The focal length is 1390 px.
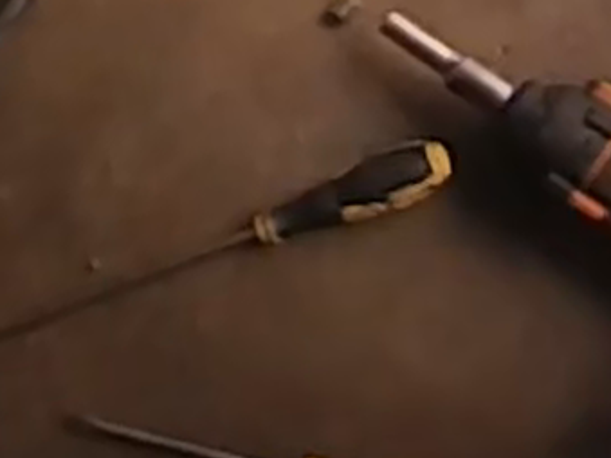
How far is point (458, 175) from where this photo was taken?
76.2cm

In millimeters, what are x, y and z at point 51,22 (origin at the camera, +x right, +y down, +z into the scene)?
(-148, -120, 802)

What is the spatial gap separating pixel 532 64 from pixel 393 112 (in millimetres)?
82

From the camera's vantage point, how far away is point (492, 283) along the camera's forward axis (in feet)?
2.54

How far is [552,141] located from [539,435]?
176 mm

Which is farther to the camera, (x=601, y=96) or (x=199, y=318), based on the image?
(x=199, y=318)

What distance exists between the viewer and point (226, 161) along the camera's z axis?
2.608ft

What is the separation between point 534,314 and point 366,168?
123 mm

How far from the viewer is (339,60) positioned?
0.78 m

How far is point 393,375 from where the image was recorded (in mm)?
796

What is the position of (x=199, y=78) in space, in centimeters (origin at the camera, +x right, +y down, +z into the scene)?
(-6.1, -8.6, 79.4)

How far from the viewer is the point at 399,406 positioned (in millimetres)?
798

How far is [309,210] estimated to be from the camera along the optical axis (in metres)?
0.77

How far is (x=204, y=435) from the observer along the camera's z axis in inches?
32.19

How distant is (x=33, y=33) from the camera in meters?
0.80

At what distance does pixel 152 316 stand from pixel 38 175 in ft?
0.35

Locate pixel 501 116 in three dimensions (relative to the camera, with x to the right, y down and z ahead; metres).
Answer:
(0.103, -0.059, 0.732)

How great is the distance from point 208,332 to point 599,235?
23.0cm

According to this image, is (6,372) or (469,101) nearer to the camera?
(469,101)

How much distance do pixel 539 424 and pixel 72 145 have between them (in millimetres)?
310
